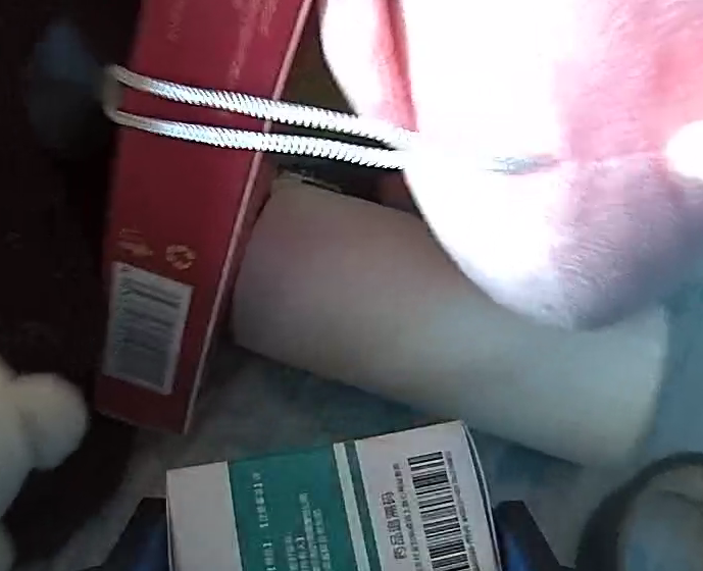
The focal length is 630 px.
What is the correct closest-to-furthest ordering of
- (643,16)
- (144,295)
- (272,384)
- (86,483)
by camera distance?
1. (643,16)
2. (144,295)
3. (86,483)
4. (272,384)

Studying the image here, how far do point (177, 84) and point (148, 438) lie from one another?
10.1 centimetres

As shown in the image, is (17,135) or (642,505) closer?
(17,135)

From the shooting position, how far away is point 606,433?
130 mm

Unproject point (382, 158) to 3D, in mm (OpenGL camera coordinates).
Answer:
(5, 19, -92)

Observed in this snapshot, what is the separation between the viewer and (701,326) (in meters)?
0.181

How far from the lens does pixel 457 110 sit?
0.272 feet

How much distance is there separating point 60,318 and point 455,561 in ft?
0.285

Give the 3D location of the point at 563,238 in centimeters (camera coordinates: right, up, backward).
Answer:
(3.0, 0.7, -8.6)

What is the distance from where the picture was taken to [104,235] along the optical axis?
113 millimetres

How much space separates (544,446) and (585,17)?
0.335ft

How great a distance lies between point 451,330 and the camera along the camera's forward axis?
131 millimetres

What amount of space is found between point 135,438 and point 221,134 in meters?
0.097

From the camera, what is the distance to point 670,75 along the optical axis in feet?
0.230

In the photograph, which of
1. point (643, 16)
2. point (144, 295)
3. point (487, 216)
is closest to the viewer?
point (643, 16)

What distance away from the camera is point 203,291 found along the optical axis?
120mm

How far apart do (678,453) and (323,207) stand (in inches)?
4.26

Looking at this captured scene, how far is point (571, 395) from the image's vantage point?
0.130 m

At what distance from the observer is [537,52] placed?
0.075 meters

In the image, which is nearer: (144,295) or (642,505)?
(144,295)

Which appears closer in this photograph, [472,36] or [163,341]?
[472,36]

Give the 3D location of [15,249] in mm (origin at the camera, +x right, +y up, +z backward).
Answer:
(-60, 8, -102)

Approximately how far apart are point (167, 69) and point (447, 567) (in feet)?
0.309
